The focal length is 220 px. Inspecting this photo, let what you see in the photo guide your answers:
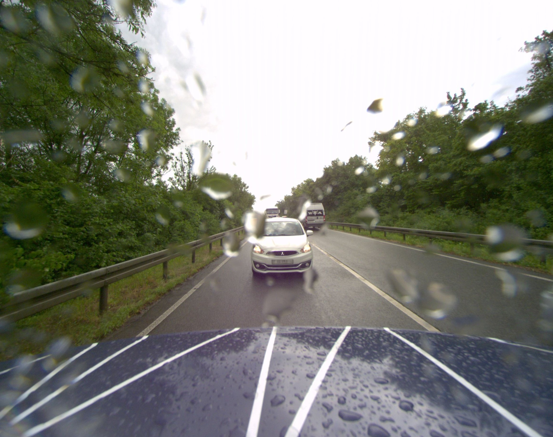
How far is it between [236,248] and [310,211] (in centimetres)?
1035

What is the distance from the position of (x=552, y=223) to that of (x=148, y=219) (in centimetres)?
1541

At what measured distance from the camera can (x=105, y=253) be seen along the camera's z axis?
6.08 meters

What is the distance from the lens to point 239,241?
14222 mm

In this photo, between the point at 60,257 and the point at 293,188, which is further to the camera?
the point at 293,188

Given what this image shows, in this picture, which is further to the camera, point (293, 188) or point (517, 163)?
point (293, 188)

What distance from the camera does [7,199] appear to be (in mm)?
5376

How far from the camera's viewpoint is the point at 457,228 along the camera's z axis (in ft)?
33.7

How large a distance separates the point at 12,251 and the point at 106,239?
1981 millimetres

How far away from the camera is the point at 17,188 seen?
634 centimetres

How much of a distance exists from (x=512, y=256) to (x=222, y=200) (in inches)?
828

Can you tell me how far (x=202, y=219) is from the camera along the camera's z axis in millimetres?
14520

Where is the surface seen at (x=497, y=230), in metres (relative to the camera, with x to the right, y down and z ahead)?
(9.51, 0.50, 9.34)

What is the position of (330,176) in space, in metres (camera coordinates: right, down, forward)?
(9.18, -7.17, 36.55)

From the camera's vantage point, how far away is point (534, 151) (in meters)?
9.28

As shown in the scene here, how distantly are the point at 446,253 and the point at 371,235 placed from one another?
289 inches

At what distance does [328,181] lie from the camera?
123 feet

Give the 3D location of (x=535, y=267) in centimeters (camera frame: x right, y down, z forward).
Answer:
(686, 131, 577)

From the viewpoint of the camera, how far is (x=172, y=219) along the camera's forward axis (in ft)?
36.7

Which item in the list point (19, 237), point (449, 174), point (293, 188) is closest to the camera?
point (19, 237)

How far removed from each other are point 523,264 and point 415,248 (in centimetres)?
337

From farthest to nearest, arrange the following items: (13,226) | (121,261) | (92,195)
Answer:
(92,195) > (121,261) > (13,226)

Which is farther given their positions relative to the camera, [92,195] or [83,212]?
[92,195]
